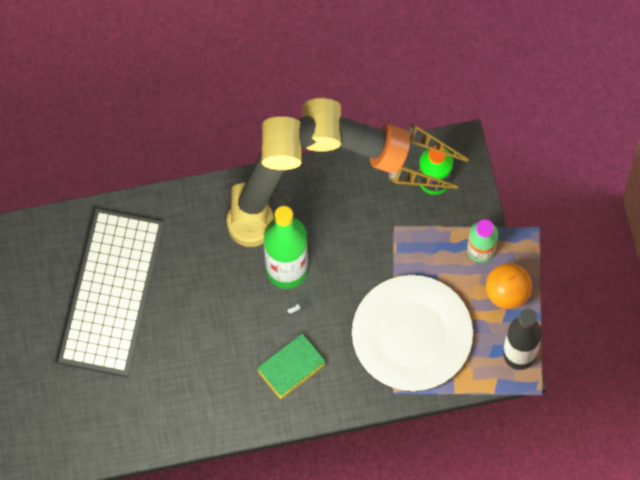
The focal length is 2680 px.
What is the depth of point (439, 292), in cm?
487.2
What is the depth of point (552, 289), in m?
5.577
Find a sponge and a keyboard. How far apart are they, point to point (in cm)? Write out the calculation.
Sponge: at (291, 366), depth: about 481.4 cm
Keyboard: at (111, 293), depth: about 487.2 cm
Difference across the image: about 35.3 cm
Depth difference = 487.2 - 481.4 = 5.8 cm
Straight-line distance = sqrt(difference across the image^2 + depth difference^2) = sqrt(35.3^2 + 5.8^2) = 35.8 cm
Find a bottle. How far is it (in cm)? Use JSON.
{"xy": [435, 169], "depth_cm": 484.8}
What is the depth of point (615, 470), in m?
5.452
